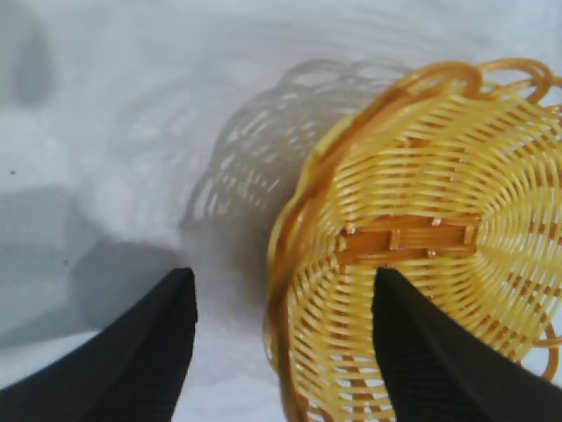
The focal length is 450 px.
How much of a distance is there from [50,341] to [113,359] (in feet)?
0.225

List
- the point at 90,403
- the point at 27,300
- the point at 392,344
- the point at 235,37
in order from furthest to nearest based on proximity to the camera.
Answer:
1. the point at 235,37
2. the point at 27,300
3. the point at 392,344
4. the point at 90,403

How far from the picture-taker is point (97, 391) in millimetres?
68

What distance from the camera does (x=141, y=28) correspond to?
136 millimetres

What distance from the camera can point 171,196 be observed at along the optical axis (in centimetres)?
14.9

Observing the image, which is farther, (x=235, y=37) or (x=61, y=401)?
(x=235, y=37)

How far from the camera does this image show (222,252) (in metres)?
0.157

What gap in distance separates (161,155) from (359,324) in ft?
0.284

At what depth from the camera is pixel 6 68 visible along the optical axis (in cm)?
11.8

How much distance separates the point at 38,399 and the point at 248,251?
98 mm

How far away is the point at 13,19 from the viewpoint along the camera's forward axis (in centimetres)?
11.7

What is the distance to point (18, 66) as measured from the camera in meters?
0.119

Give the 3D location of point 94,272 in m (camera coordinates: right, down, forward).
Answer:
(-0.058, 0.022, 0.137)

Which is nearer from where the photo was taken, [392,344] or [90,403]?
[90,403]

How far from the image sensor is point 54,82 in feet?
0.408

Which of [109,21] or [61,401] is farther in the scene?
[109,21]

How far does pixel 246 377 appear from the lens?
0.175 m

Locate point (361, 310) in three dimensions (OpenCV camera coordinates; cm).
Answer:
(2.6, 3.8, 15.5)

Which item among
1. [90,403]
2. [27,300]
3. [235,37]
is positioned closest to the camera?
[90,403]

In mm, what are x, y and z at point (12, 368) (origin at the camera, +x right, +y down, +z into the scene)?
(-77, 48, 128)

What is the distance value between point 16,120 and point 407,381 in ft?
0.376

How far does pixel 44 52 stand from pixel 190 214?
6.3 cm
